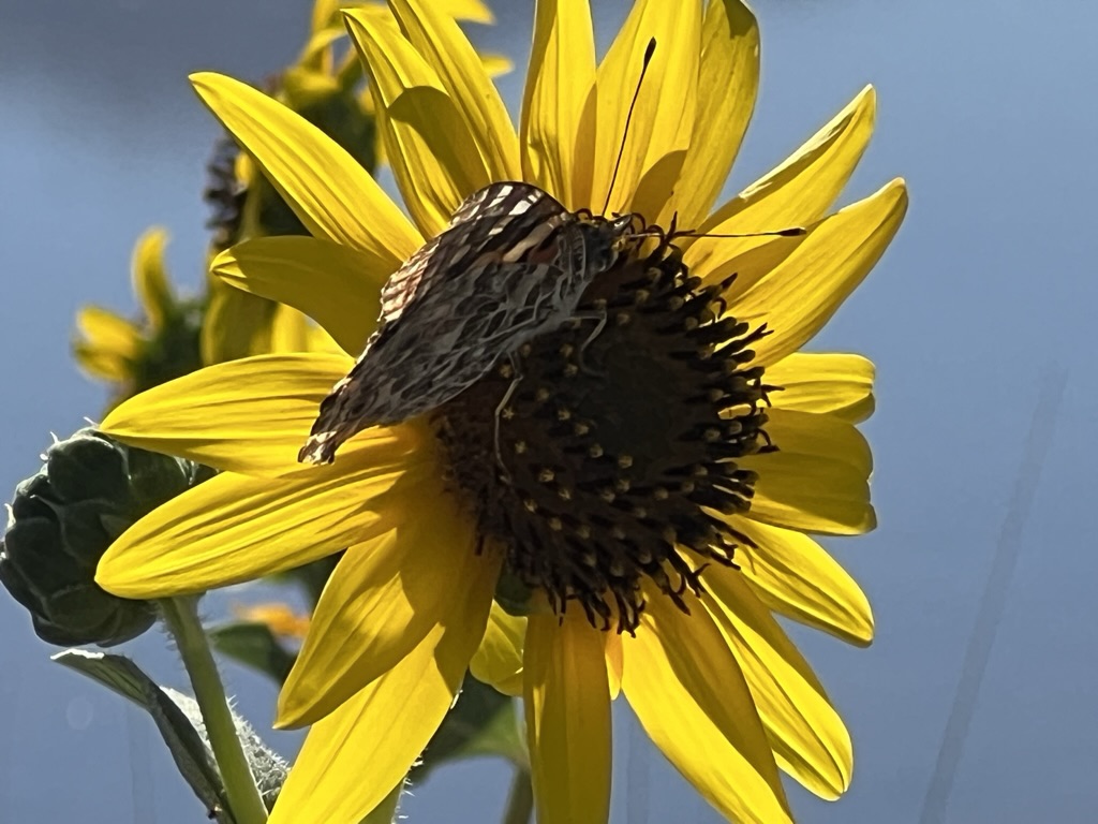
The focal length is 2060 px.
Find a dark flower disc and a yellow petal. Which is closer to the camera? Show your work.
Dark flower disc: pixel (614, 442), depth ≈ 18.1 cm
Yellow petal: pixel (257, 521), depth ≈ 15.7 cm
Comparison: 15.7 < 18.1
Closer to the camera: yellow petal
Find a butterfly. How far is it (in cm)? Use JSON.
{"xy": [469, 307], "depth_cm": 16.1}
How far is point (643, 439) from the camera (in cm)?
18.3
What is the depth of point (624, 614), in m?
0.179
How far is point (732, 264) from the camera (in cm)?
18.4
